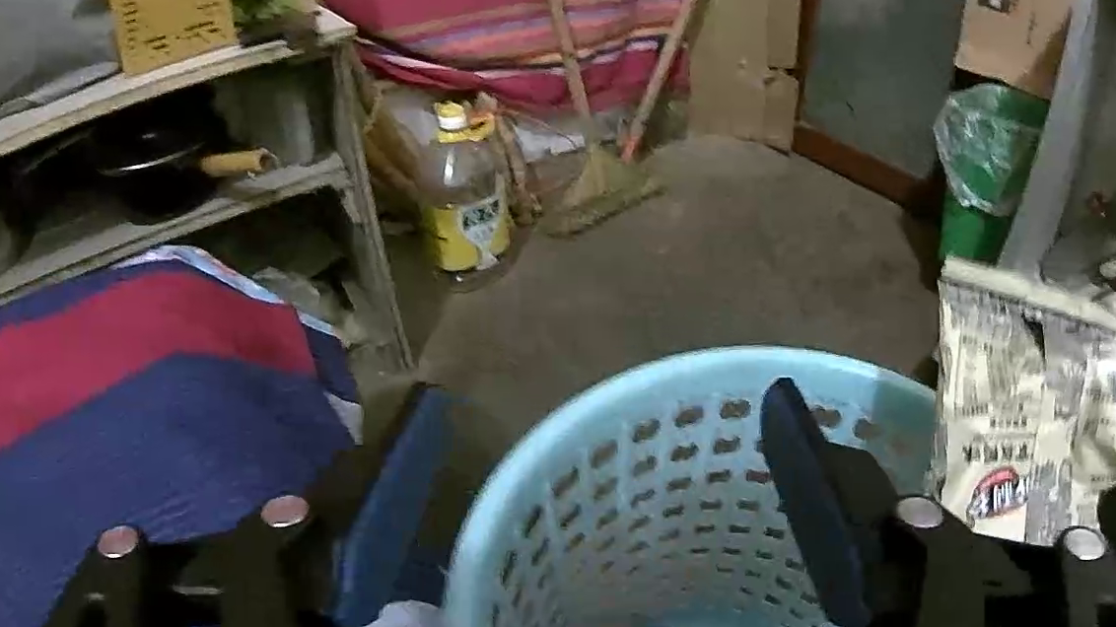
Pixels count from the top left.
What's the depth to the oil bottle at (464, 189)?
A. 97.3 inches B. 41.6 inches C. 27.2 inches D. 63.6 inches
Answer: B
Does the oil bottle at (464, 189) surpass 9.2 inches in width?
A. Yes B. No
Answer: B
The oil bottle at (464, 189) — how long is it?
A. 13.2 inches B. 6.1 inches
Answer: A
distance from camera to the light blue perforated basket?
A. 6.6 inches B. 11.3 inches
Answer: B
